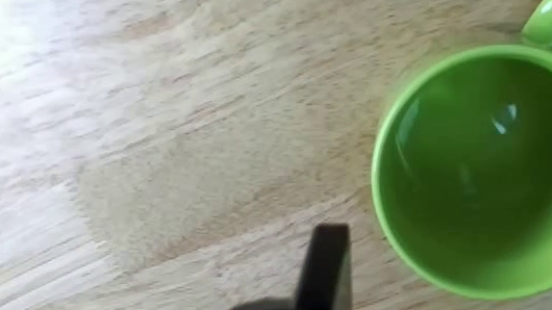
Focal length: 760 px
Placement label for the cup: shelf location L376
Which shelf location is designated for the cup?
L376
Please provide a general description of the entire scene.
A glossy green cup, cut off by the right edge of the view, stands on a light surface with a wood grain. A blurred dark object, likely part of the gripper, enters from the bottom edge, and a plain tan patch is visible to the left of the cup. The upper left corner is brightly lit.
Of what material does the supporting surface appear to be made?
The surface appears to be made of wood or a wood-look material.
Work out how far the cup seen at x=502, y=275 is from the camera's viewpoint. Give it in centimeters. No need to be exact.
26 centimetres.
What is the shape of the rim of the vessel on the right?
Round
